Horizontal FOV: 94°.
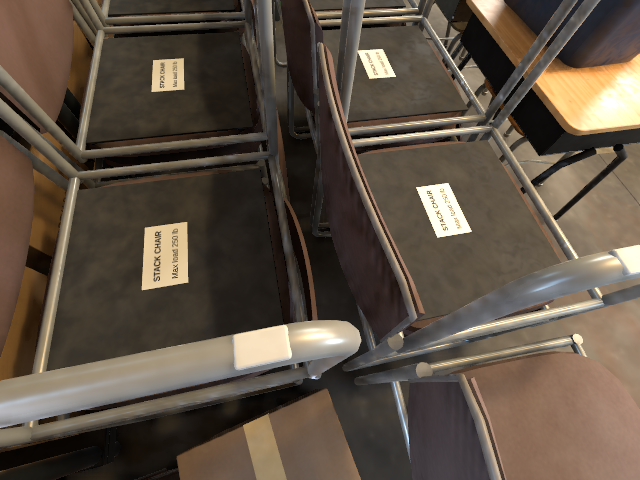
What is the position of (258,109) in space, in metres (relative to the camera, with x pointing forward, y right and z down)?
(0.791, -0.162, -0.345)

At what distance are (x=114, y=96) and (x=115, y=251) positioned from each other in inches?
17.34

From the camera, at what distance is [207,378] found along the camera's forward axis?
6.10 inches

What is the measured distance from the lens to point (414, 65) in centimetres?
88.7

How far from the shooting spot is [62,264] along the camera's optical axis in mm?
545

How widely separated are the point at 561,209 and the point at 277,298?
1227 millimetres

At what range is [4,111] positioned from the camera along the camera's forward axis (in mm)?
478

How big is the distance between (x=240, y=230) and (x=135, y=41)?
2.299 ft

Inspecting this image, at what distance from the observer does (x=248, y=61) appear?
2.820 ft

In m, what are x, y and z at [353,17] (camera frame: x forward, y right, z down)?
(0.467, 0.052, -0.347)

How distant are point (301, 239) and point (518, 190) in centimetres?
52.5

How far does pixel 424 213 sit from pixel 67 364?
0.701 metres

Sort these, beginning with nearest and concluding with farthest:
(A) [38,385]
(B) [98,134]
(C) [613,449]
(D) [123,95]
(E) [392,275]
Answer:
(A) [38,385] < (E) [392,275] < (C) [613,449] < (B) [98,134] < (D) [123,95]

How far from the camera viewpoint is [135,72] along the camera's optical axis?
0.793 metres

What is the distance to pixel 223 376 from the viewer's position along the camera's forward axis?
0.516 ft

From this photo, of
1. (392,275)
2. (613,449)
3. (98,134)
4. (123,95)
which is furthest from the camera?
(123,95)

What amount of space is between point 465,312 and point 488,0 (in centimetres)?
109.6

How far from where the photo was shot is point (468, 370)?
57.7 centimetres

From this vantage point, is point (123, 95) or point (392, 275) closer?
point (392, 275)

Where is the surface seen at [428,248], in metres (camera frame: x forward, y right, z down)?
(0.614, 0.222, 0.017)

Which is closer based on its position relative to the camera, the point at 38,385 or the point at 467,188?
the point at 38,385

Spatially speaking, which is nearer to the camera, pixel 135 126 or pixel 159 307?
pixel 159 307

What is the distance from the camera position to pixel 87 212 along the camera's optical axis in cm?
59.9
